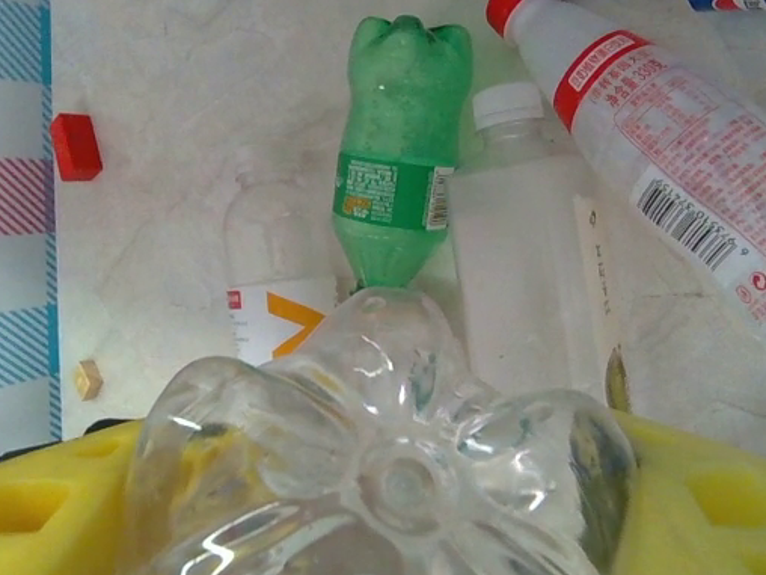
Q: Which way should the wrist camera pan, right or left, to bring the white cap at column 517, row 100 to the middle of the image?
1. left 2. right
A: 2.
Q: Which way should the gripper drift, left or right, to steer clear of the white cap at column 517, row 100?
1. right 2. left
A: 2.
